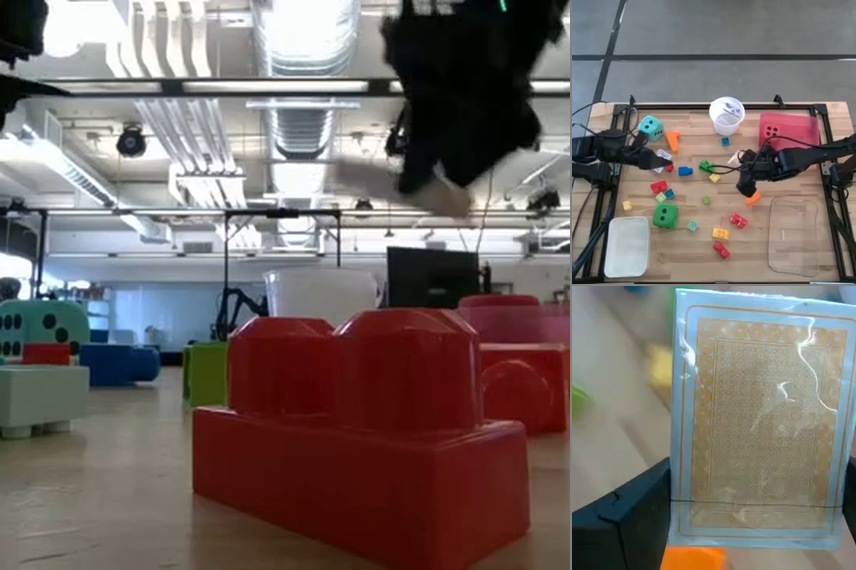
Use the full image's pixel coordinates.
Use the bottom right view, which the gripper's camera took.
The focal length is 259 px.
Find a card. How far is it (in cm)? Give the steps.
Location: (765, 428)
Endpoints: (672, 416), (854, 426)
Span in the image = √((854 - 672)² + (426 - 416)²) = 182 px
Actual span ≈ 6.4 cm
Depth = focal length × actual span / span in the image = 259 × 6.4 / 182 = 9.1 cm
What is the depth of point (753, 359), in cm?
8.6
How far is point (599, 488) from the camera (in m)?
0.231
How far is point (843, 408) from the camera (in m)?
0.091
